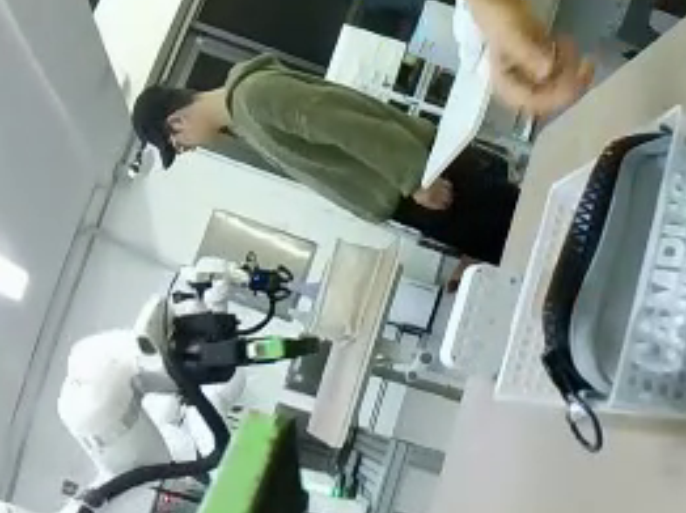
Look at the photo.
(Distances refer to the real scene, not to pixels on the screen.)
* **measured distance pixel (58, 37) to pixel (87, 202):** 1.61 m
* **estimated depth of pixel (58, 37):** 4.48 m
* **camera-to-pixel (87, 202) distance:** 5.90 m
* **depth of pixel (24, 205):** 4.75 m
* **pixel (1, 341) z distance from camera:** 4.88 m
